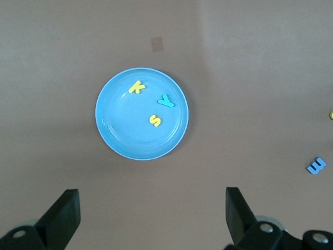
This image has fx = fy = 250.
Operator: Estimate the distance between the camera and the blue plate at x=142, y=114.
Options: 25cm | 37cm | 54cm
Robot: 54cm
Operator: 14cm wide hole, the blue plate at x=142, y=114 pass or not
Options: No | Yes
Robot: No
